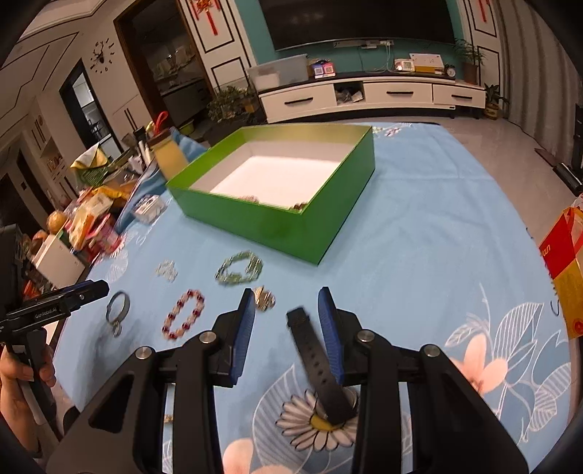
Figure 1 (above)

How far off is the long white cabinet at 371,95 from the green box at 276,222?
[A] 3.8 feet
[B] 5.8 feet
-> [B]
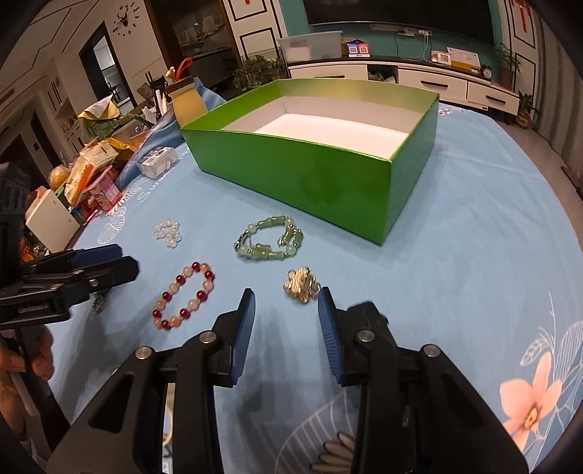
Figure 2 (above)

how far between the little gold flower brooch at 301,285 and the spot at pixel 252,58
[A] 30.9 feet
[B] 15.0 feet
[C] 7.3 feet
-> [C]
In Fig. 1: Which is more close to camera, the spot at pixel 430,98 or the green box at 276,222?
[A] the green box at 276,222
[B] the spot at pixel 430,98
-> [A]
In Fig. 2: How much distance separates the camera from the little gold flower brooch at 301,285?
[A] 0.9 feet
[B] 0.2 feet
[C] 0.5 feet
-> [C]
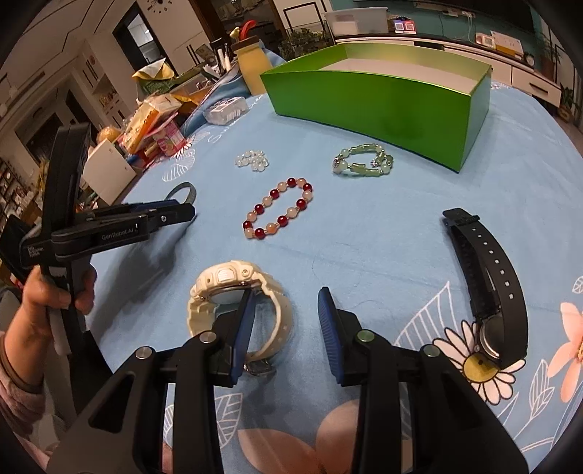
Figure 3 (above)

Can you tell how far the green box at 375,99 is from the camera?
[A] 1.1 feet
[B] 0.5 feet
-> [B]
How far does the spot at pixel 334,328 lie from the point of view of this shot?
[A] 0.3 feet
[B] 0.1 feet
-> [A]
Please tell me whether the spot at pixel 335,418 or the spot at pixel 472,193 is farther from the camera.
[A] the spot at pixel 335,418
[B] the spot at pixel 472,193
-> [B]
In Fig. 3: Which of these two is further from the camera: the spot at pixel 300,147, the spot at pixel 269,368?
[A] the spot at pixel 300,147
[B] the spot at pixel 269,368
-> [A]
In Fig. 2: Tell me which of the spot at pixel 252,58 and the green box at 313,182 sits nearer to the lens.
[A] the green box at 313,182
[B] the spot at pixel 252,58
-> [A]
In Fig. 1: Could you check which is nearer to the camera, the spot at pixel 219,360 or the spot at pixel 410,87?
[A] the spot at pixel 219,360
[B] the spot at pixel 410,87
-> [A]
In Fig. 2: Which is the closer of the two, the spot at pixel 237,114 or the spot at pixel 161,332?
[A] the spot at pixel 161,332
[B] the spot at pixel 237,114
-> [A]
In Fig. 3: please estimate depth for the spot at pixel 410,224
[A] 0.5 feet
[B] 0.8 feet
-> [A]
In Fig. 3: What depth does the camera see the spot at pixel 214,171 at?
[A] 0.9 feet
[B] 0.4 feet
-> [A]
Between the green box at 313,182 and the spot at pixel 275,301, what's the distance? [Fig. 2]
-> 0.3 feet
